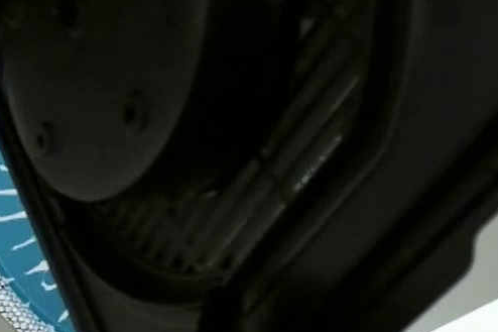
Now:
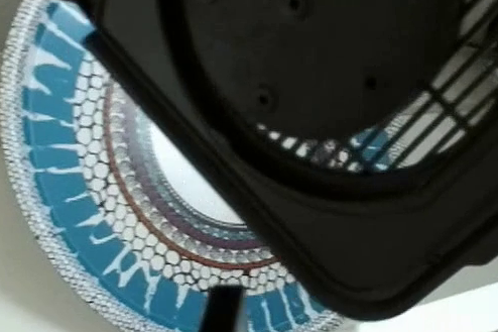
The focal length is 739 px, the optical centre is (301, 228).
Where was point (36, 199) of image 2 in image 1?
out of view
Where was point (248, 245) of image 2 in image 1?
hidden
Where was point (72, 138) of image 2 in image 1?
hidden
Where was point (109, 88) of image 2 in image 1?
hidden
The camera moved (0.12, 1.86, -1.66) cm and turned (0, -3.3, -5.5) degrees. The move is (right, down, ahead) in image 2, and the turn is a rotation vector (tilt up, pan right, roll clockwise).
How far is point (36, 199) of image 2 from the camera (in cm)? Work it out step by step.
In image 1: out of view, so can't triangulate
Estimated depth ≈ 58.0 cm
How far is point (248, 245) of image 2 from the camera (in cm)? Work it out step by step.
In image 1: hidden, so can't triangulate
Estimated depth ≈ 69.8 cm
